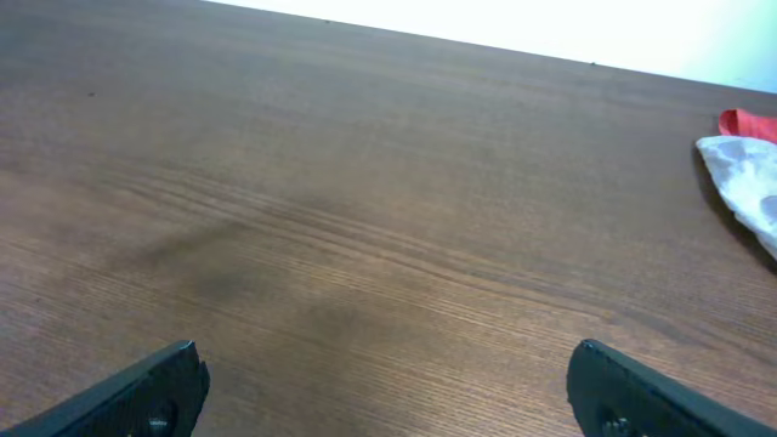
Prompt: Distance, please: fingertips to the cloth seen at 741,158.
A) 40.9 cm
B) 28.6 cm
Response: A

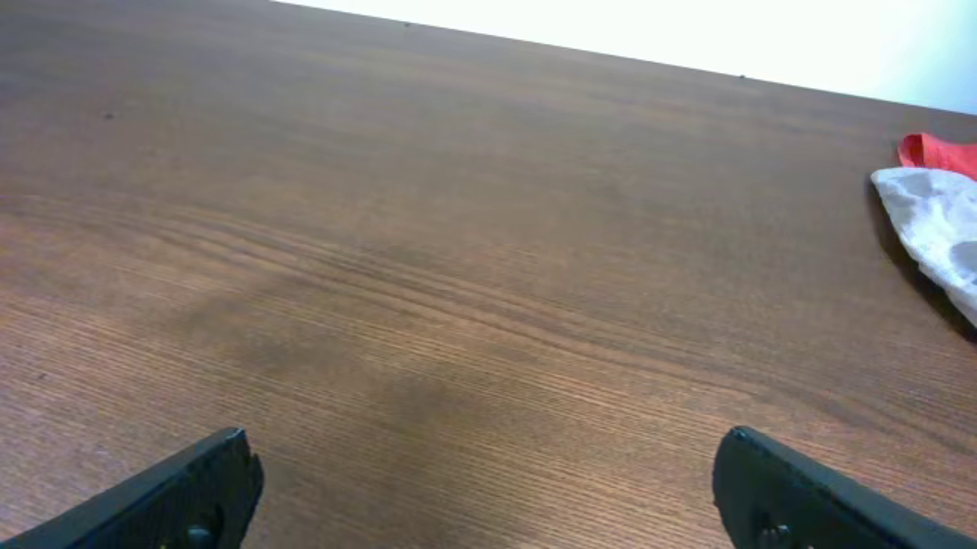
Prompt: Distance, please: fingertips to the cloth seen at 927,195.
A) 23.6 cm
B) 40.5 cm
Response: B

